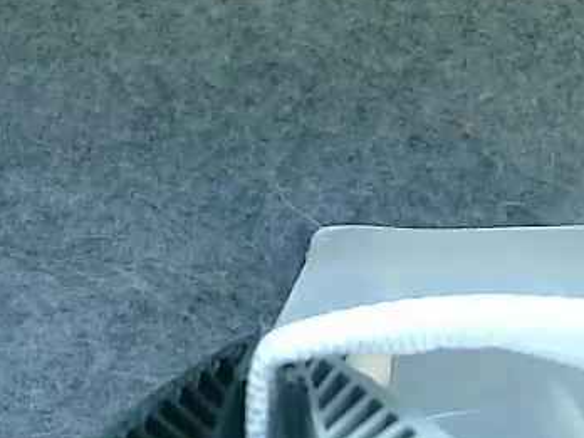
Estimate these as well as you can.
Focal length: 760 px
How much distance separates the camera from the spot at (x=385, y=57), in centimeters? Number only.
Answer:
28.8
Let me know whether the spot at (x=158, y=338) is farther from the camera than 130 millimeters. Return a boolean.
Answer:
true
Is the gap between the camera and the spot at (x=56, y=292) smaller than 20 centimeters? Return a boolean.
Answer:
false
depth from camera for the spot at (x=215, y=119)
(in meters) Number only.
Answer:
0.280
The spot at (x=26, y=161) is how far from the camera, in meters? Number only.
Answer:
0.274
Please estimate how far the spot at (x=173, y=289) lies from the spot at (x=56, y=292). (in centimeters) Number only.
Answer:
4.1
